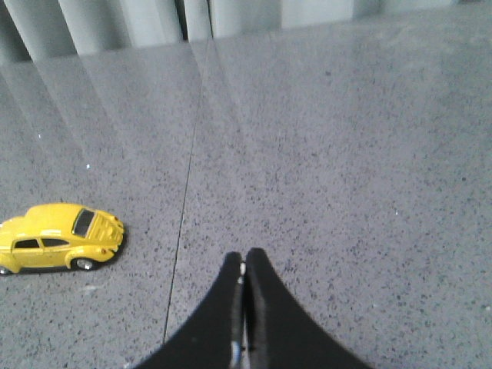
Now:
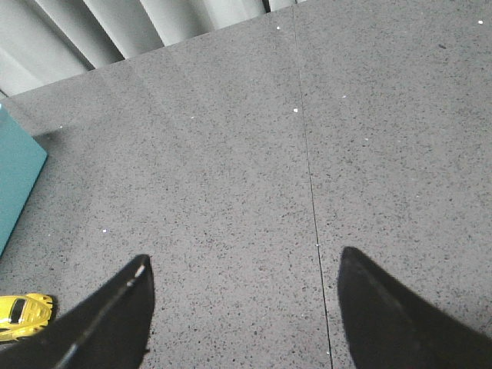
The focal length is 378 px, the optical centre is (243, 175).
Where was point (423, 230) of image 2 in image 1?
[286, 201]
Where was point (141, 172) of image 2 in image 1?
[7, 144]
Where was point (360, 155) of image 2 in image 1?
[241, 142]
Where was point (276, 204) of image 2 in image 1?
[147, 176]
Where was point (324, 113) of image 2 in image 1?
[215, 110]
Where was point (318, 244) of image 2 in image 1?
[181, 210]
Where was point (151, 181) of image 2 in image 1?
[16, 151]
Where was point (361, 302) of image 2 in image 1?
on the gripper
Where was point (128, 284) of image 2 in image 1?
on the gripper
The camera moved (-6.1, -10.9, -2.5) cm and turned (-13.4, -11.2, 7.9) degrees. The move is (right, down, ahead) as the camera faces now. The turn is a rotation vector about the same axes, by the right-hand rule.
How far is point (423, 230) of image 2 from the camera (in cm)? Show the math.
Match in image 1: (286, 201)
Lens distortion: small
With the camera's turn undone = (286, 201) rotated by (13.4, 11.2, -7.9) degrees = (362, 99)
Disparity in y = 99 - 230 = -131 px
Pixels from centre = 99 - 175 = -76 px
Depth = (focal length × move down - pixels from centre × move ahead) / disparity = (378 × (-10.9) - (-76) × (-2.5)) / (-131) = (-4120.2 - 190) / (-131) = -4310.2 / (-131) = 32.9 cm
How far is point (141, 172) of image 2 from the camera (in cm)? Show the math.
Match in image 1: (7, 144)
Lens distortion: small
With the camera's turn undone = (7, 144) rotated by (13.4, 11.2, -7.9) degrees = (86, 86)
Disparity in y = 86 - 172 = -86 px
Pixels from centre = 86 - 175 = -89 px
Depth = (focal length × move down - pixels from centre × move ahead) / disparity = (378 × (-10.9) - (-89) × (-2.5)) / (-86) = (-4120.2 - 222.5) / (-86) = -4342.7 / (-86) = 50.5 cm
